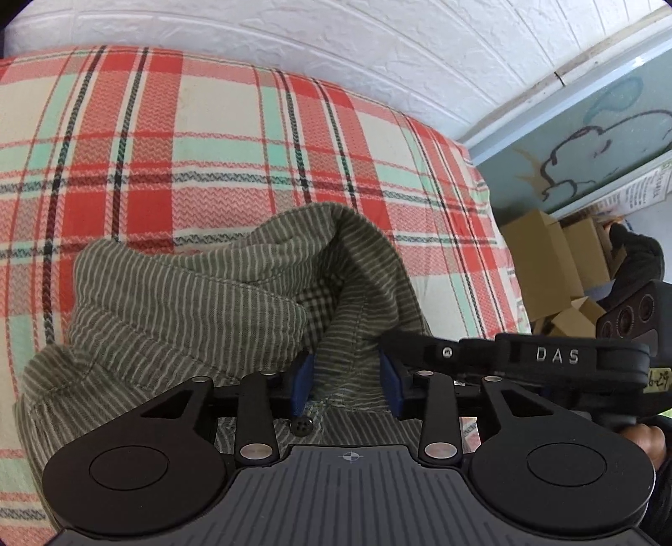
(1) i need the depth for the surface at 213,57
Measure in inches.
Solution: About 9.6 in
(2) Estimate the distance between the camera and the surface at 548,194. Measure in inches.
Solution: About 35.9 in
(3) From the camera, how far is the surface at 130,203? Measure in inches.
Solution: About 6.6 in
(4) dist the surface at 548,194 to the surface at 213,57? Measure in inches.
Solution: About 42.8 in
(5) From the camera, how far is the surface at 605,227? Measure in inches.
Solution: About 51.8 in
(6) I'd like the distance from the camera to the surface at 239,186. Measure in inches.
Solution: About 8.6 in
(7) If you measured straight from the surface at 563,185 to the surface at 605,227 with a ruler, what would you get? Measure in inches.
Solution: About 33.6 in
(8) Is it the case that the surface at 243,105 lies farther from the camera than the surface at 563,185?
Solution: Nope
